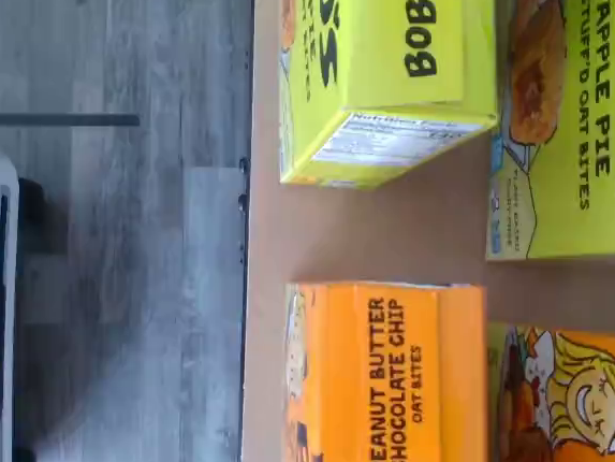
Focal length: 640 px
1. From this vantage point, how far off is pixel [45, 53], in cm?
105.0
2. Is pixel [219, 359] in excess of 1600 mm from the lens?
no
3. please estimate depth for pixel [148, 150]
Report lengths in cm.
104.7
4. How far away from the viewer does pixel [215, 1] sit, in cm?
107.6
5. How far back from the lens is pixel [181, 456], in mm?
1014
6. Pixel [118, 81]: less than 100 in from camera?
yes
